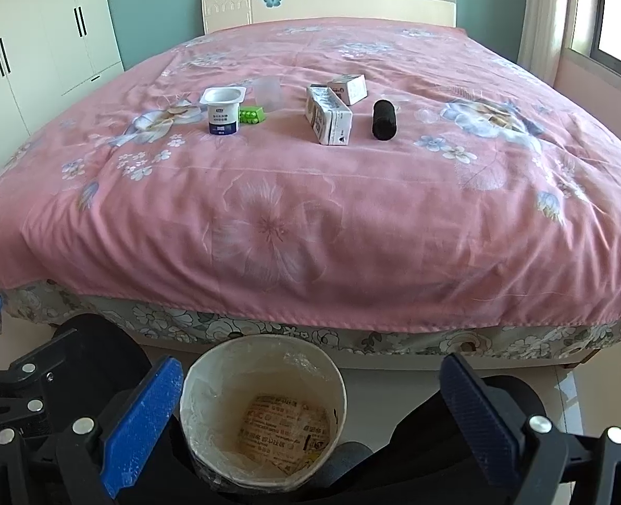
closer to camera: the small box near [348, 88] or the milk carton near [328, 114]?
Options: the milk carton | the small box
the milk carton
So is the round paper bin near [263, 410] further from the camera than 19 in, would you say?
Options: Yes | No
Yes
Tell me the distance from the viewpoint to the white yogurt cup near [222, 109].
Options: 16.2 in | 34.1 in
16.2 in
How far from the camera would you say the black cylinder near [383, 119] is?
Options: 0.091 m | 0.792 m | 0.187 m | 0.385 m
0.385 m
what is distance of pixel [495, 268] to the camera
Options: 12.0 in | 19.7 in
12.0 in
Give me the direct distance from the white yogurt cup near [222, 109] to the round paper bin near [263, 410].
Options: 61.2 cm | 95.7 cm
61.2 cm
